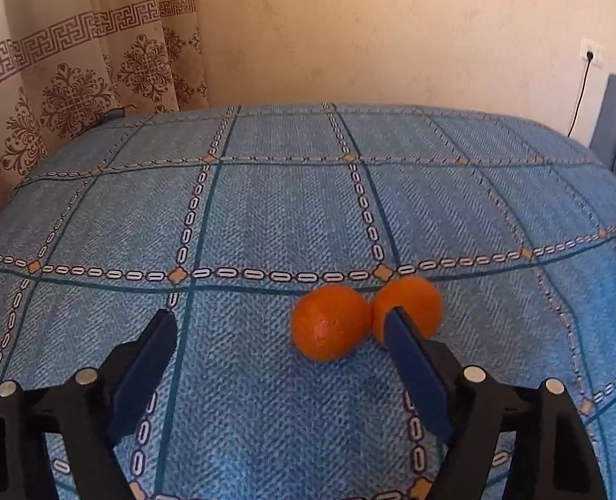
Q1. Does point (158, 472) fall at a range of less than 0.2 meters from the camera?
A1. yes

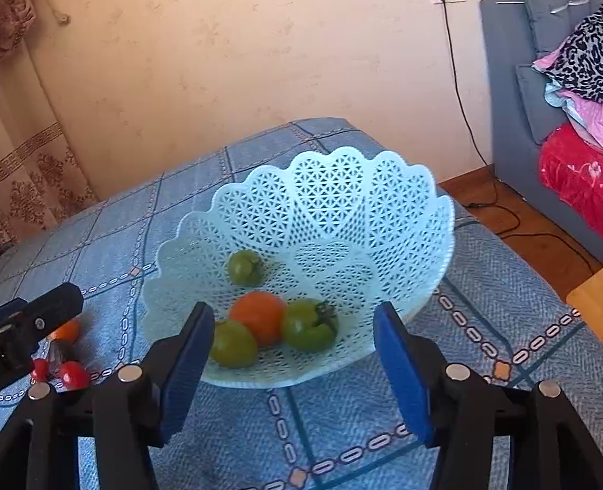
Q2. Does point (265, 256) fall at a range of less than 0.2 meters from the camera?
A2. no

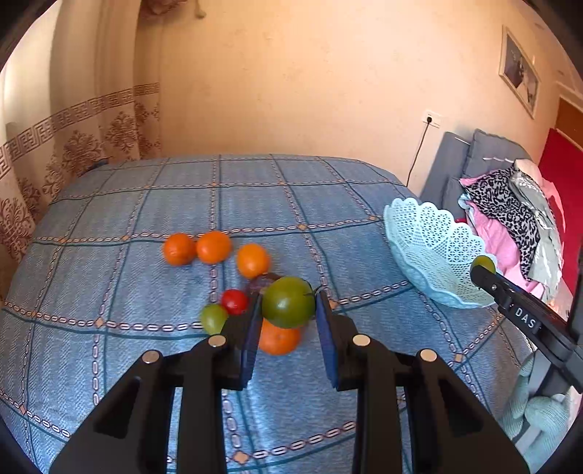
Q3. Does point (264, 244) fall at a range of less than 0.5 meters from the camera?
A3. yes

